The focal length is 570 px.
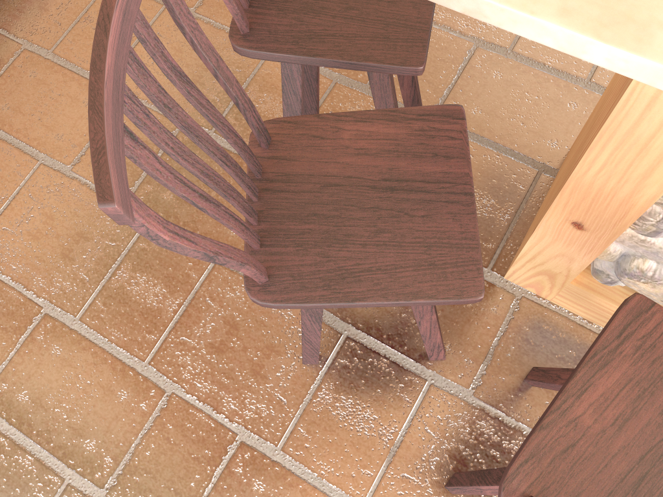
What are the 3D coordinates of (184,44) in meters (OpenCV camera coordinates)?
(-0.59, -0.82, 2.30)

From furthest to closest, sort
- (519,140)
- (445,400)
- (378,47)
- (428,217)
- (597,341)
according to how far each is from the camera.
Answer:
(519,140) → (445,400) → (378,47) → (428,217) → (597,341)

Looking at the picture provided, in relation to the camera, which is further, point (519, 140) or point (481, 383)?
point (519, 140)

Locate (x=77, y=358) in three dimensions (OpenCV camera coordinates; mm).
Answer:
(-841, 365, 1899)

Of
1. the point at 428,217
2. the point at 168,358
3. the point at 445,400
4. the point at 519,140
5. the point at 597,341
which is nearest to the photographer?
the point at 597,341

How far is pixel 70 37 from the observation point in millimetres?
2365

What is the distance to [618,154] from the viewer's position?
1041 millimetres

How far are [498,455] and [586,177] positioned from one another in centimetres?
92

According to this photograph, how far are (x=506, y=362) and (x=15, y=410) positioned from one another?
1.58m

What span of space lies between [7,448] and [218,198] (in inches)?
41.4

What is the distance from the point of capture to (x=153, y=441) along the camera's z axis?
1788 mm

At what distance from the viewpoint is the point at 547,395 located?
5.66 ft

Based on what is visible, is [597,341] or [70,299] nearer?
[597,341]

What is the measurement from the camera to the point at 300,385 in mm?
1802

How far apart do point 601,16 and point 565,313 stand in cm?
129

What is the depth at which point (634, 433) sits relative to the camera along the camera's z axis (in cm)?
89

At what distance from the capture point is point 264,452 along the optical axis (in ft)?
5.73

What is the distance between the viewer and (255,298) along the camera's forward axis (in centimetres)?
102

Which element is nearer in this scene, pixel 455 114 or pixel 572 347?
pixel 455 114

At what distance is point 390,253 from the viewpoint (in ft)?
3.35

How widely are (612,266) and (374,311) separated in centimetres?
71

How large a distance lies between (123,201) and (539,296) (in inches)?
59.8

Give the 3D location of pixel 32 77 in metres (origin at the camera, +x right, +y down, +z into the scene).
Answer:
(-1.21, -0.69, 2.32)
